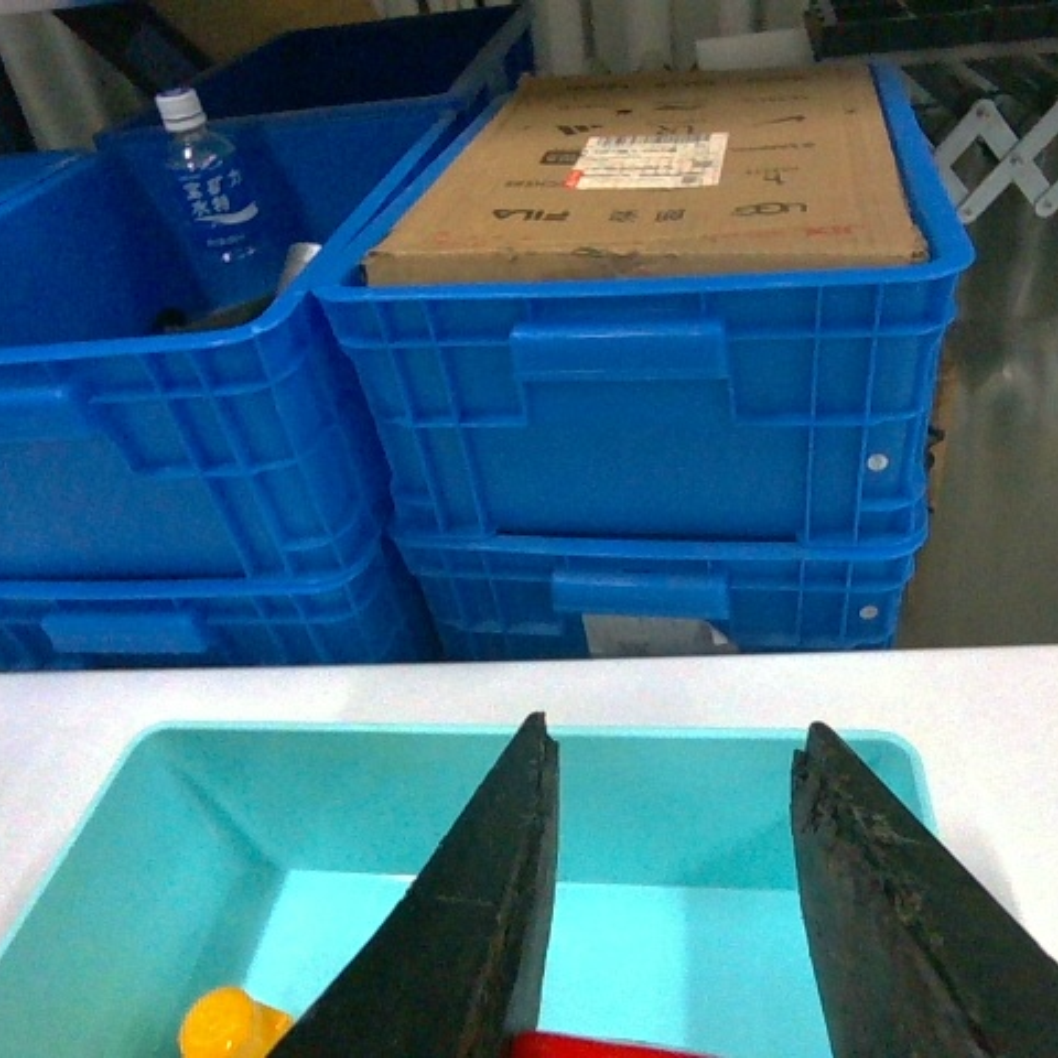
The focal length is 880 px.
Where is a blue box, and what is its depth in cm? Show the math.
Pixel: (715, 406)
Endpoints: (360, 376), (952, 295)
Apparent size = √((952 - 360)² + (376 - 295)²) = 598 px
Actual size ≈ 29.3 cm
Depth = focal length × actual size / apparent size = 880 × 29.3 / 598 = 43.1 cm
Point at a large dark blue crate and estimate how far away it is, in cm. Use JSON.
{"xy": [58, 441], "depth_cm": 46.1}
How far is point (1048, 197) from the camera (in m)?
1.098
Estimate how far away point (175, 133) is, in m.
0.671
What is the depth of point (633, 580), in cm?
50.6
